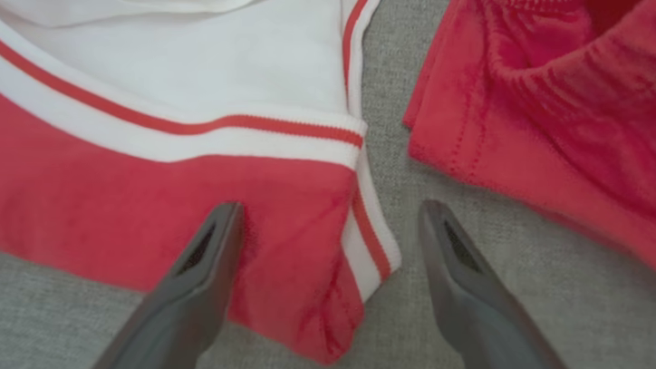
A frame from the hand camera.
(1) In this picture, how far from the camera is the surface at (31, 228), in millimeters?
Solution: 115 millimeters.
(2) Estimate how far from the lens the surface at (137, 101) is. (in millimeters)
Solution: 123 millimeters.
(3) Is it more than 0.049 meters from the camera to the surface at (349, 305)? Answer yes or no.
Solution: Yes.
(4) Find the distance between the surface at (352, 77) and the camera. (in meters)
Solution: 0.136 meters.
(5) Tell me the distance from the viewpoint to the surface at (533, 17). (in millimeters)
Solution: 109 millimeters.
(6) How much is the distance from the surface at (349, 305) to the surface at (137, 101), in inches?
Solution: 3.1 inches.
